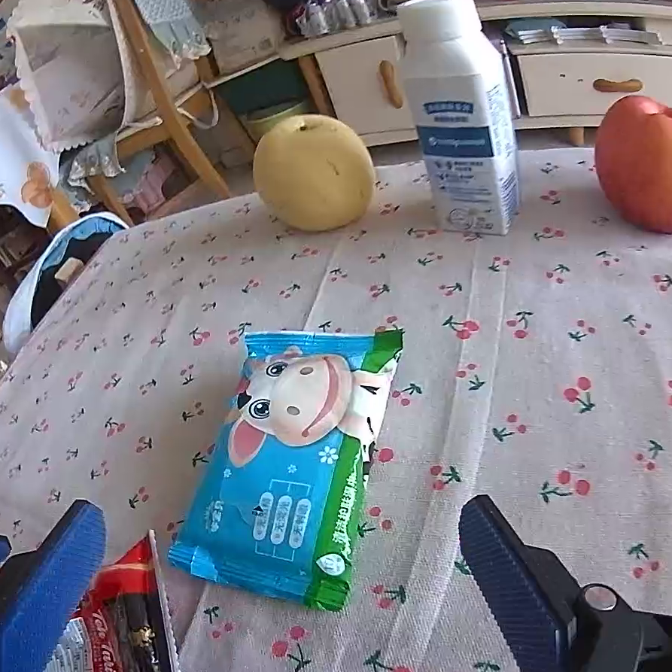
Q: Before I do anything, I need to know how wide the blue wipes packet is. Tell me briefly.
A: To fit around the blue wipes packet, the fingers should spread 6 centimetres.
